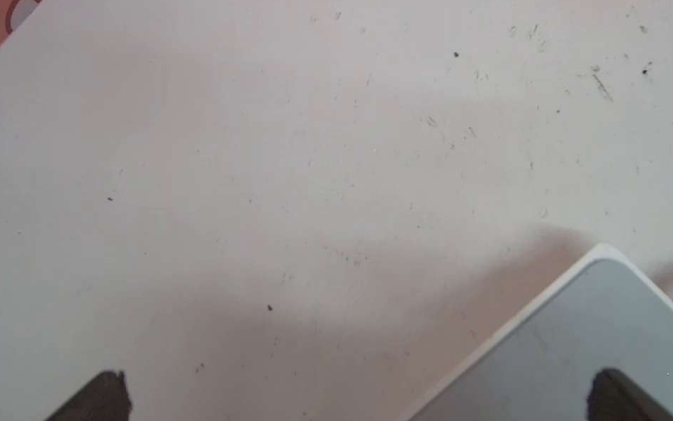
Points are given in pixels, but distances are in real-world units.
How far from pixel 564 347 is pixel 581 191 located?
0.073m

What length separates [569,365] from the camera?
0.476 feet

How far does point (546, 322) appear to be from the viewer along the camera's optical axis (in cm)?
15.0

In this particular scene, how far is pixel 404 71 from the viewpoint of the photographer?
0.755ft

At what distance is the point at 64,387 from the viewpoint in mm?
169

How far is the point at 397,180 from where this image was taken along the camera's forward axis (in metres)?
0.200

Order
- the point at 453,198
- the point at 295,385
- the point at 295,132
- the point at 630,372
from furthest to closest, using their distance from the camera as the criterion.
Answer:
the point at 295,132 → the point at 453,198 → the point at 295,385 → the point at 630,372

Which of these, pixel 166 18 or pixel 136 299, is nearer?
pixel 136 299

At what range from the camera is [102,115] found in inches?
8.89

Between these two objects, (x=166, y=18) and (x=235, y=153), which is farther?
(x=166, y=18)

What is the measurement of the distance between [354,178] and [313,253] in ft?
0.115

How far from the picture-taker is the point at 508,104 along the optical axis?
217 mm

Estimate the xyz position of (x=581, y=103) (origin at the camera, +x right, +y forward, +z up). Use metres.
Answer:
(0.117, 0.215, 0.048)

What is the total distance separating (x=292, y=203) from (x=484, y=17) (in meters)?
0.147

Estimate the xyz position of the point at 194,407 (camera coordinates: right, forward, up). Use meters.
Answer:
(-0.044, 0.164, -0.056)

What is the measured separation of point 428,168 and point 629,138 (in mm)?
92

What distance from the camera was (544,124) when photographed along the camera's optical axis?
0.688ft

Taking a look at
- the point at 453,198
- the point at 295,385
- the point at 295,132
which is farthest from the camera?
the point at 295,132

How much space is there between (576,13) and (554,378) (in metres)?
0.193

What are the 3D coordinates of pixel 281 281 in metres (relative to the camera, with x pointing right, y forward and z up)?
(-0.019, 0.182, -0.023)

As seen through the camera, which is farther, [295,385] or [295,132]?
[295,132]

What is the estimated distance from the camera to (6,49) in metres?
0.249
